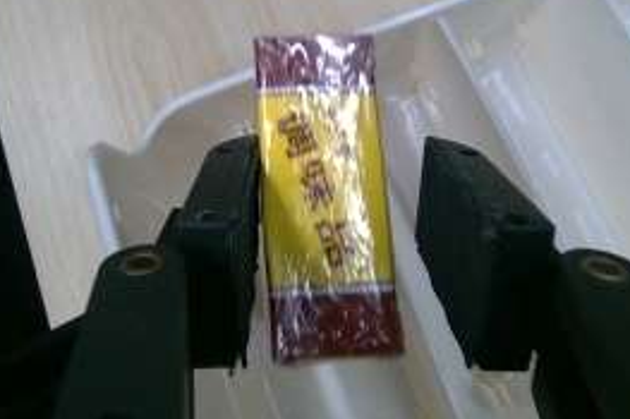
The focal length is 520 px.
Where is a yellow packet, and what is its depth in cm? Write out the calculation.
Pixel: (326, 199)
Edges: (314, 37), (338, 357)
Span in pixels = √((338 - 314)² + (357 - 37)²) = 321 px
Real span ≈ 6.1 cm
Depth = focal length × real span / span in pixels = 520 × 6.1 / 321 = 9.9 cm
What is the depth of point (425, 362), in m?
0.20
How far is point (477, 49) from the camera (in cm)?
22.3
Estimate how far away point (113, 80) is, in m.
0.23
